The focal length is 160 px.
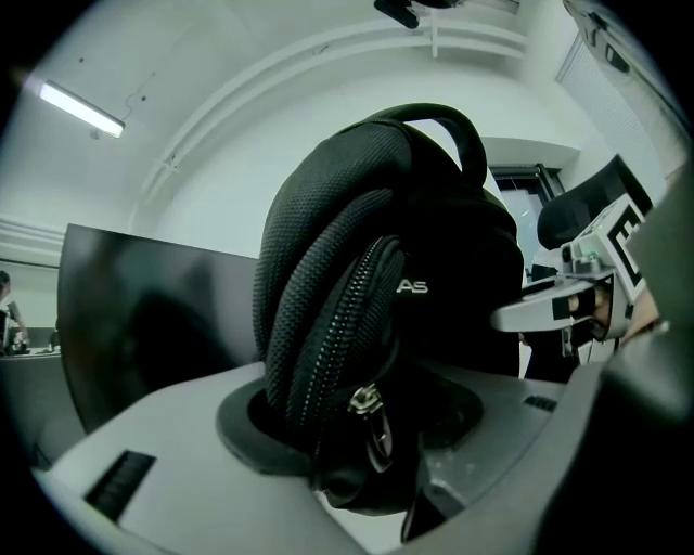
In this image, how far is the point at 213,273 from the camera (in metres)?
0.312

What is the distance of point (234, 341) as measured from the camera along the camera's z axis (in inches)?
12.44

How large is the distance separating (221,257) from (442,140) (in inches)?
44.54

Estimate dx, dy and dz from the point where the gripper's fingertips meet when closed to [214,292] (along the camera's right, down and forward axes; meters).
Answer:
(-0.309, -0.018, 0.196)

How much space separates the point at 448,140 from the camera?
65.3cm

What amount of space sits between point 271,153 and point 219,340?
4.205 ft

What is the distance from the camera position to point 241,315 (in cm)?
35.5

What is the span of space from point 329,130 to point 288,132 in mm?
364

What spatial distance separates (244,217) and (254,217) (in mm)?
77

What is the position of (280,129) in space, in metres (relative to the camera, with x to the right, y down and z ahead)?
(-0.554, -1.194, 1.004)

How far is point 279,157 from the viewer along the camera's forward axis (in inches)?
36.94

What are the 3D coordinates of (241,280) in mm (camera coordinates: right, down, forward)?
(-282, 10, 385)

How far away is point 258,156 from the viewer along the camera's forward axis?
1005 mm

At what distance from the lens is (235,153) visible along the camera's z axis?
112.4cm

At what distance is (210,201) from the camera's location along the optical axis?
1056mm

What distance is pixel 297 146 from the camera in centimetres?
91.3

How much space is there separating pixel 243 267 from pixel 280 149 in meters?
1.073

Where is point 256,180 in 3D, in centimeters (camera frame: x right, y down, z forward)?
(-62.7, -65.5, 93.6)

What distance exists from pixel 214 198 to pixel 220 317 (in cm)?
133.7
